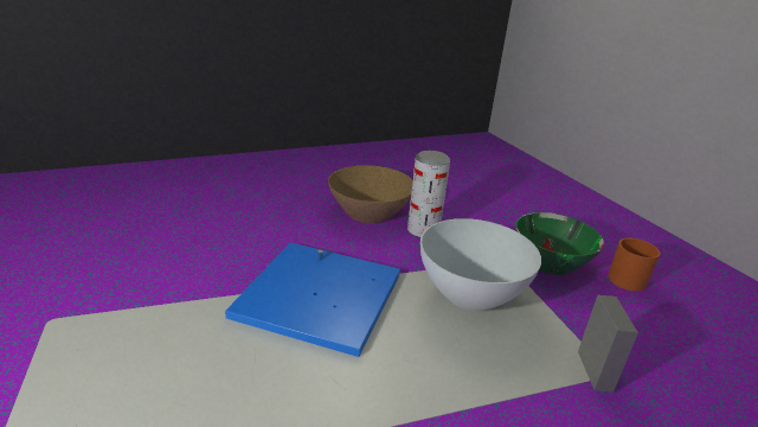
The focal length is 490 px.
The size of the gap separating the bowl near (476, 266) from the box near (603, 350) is 2.8 inches.
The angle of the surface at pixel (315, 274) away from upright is 90°.
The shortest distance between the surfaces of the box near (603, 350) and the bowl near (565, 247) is 5.1 inches.
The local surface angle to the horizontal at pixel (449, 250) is 57°.
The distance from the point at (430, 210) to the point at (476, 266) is 4.7 inches.
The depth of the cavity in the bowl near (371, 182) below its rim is 2.1 inches.
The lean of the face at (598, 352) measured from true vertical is 0°.
